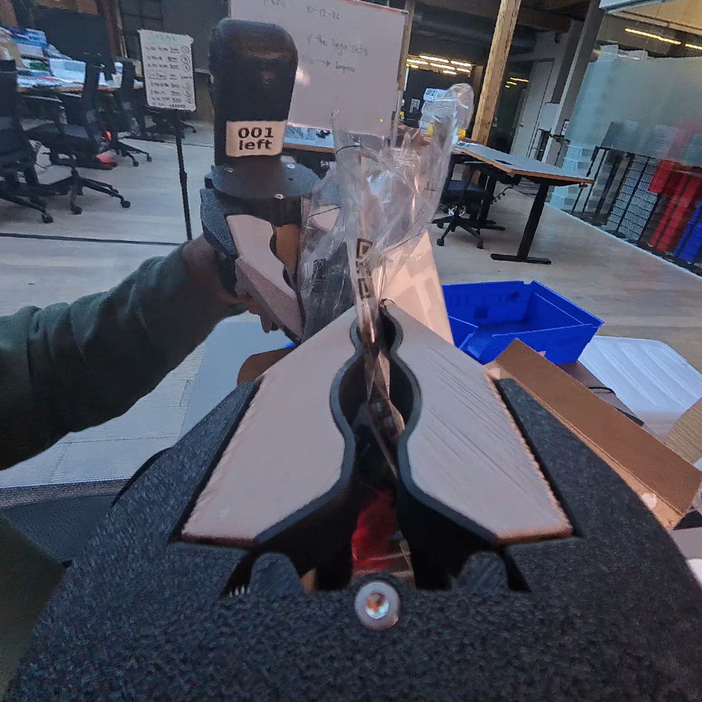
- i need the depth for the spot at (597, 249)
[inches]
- About 166.5 in.
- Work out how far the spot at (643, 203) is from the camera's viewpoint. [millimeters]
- About 4455 mm.
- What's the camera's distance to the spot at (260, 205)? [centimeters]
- About 26.5 cm.
